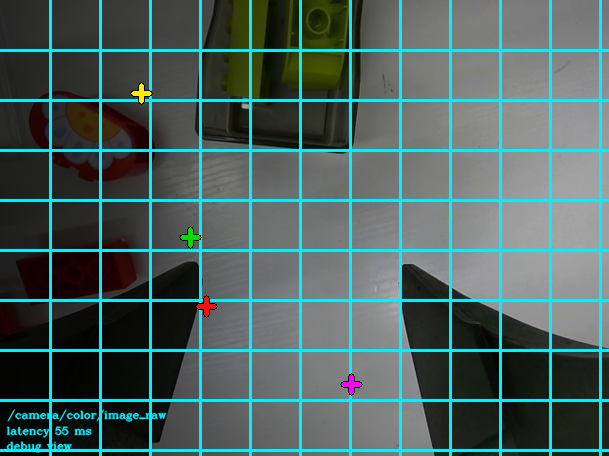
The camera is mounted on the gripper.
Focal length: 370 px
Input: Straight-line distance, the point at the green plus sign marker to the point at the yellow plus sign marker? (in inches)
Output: 3.9 in
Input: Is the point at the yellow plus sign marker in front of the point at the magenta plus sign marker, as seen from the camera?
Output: yes
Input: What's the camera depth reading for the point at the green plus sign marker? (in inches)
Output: 10.3 in
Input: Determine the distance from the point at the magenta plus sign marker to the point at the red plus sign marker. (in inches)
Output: 5.0 in
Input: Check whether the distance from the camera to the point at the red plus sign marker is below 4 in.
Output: no
